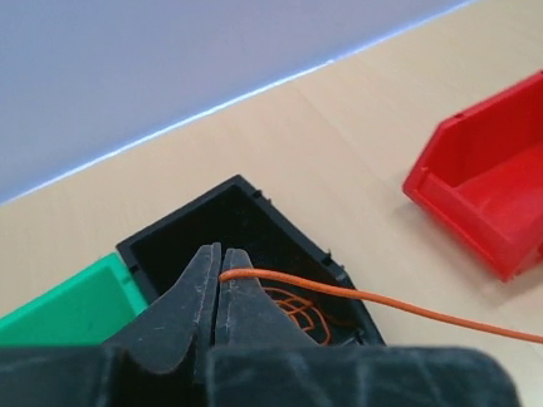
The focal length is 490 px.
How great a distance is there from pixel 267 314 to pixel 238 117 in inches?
20.90

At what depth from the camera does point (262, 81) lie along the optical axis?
0.633m

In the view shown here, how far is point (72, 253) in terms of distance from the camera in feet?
1.651

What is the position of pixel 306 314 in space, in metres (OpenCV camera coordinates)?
(0.027, 0.088, 0.392)

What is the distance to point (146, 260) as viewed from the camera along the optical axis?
39.2 centimetres

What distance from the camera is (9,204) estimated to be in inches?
23.03

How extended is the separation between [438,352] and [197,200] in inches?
14.81

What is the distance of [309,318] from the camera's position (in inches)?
15.43

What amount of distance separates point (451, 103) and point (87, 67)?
0.402 metres

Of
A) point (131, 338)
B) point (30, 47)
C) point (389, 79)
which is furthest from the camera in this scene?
point (389, 79)

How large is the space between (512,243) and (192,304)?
12.57 inches

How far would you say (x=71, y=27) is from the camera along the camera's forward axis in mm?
501

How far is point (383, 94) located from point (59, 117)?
1.239 feet

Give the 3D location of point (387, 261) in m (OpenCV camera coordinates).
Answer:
(0.097, 0.049, 0.420)

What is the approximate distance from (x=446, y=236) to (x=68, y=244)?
0.376 m

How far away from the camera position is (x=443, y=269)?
0.405m

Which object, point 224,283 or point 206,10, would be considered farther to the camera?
point 206,10

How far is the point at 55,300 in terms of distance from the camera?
1.188ft

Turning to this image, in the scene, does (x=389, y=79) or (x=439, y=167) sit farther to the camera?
(x=389, y=79)

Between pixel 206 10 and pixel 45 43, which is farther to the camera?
pixel 206 10

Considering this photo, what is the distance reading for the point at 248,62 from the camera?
609 millimetres

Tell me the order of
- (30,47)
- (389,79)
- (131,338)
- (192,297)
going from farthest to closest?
(389,79), (30,47), (192,297), (131,338)

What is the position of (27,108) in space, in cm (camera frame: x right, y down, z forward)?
(-27.6, -10.7, 53.8)
